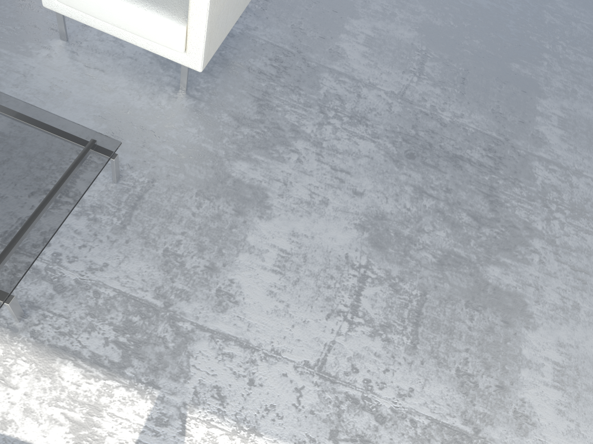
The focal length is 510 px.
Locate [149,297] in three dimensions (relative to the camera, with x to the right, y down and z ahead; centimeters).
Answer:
(-52, 27, 183)

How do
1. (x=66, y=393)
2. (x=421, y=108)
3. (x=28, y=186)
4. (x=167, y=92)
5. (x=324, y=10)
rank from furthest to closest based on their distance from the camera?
(x=324, y=10), (x=421, y=108), (x=167, y=92), (x=28, y=186), (x=66, y=393)

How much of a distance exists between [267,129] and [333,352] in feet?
3.50

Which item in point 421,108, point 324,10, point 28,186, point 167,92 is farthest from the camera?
point 324,10

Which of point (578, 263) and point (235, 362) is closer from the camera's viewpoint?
point (235, 362)

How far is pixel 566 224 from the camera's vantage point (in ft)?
8.24

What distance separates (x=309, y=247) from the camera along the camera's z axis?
6.87 ft

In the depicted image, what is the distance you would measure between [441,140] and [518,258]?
0.70 m

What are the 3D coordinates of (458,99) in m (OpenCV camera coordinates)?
(0.89, -0.68, 2.83)

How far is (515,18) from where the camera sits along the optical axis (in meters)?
3.42

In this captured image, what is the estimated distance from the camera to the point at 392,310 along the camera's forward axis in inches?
80.0

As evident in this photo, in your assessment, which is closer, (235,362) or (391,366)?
(235,362)

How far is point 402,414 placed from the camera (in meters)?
1.82

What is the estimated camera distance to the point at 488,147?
8.78 ft

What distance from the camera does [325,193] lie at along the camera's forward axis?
7.42 feet

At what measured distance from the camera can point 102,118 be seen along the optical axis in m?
2.19

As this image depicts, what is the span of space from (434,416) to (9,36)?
2.39 metres

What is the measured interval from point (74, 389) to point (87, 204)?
2.28 feet

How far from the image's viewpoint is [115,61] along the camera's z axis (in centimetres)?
238

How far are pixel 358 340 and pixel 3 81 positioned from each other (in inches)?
71.5

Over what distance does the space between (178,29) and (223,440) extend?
1.56m

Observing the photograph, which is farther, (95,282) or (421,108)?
(421,108)

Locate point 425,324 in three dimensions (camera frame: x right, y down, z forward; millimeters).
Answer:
(510, 407, 2033)
